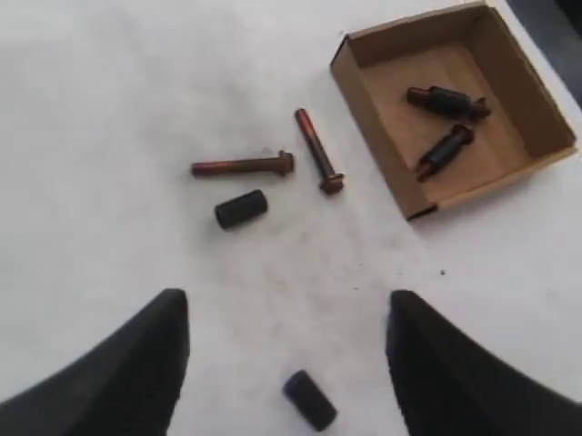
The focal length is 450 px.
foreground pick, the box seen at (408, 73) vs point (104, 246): Point (104, 246).
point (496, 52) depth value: 390 mm.
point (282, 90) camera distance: 361 mm.
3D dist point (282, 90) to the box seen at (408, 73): 113 mm.
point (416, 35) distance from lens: 372 mm.
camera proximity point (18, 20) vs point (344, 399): Point (344, 399).
